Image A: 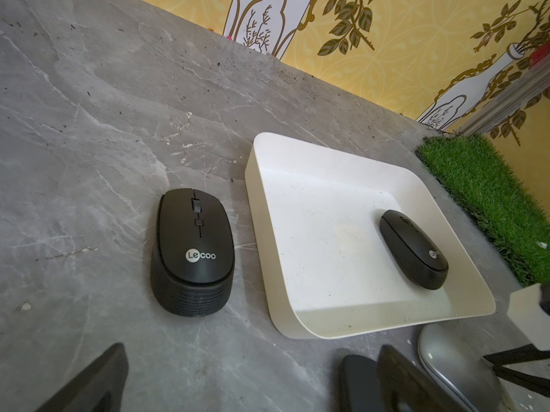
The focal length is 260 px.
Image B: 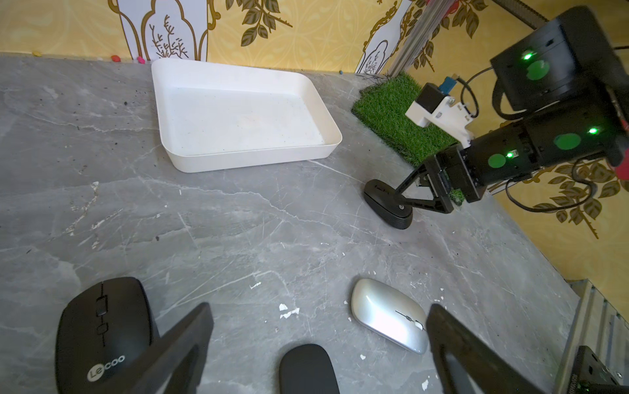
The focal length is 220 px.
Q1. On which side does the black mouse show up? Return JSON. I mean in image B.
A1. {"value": "left"}

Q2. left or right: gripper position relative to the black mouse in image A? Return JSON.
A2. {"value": "left"}

